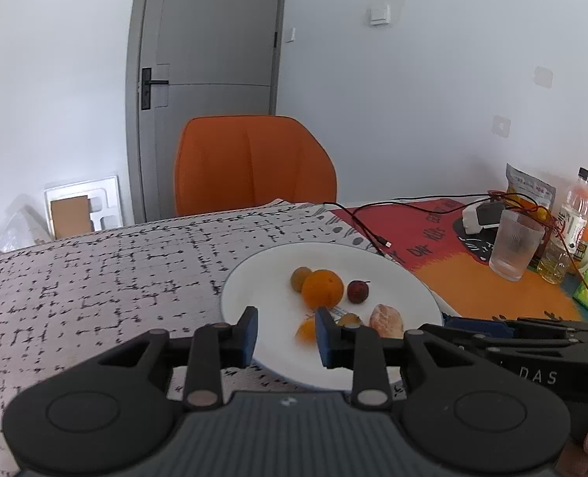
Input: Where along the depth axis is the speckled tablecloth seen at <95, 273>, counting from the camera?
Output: The speckled tablecloth seen at <95, 273> sits about 30.1 centimeters away.
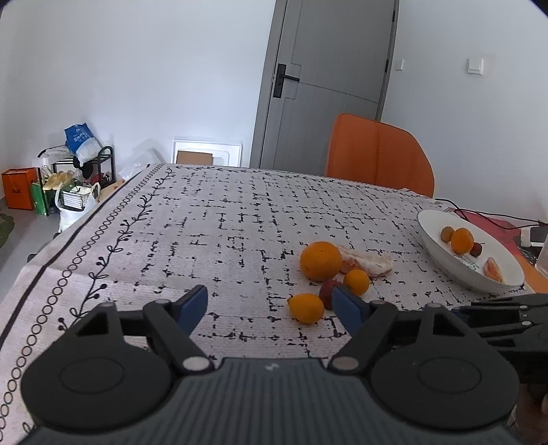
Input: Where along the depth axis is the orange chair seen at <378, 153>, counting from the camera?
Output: The orange chair seen at <378, 153> sits about 82.0 centimeters away.
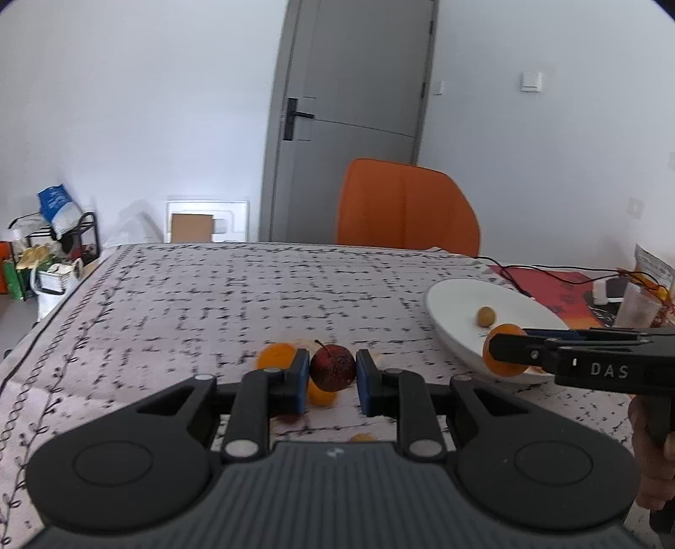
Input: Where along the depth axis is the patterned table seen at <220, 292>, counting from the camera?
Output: The patterned table seen at <220, 292> sits about 36.4 centimeters away.
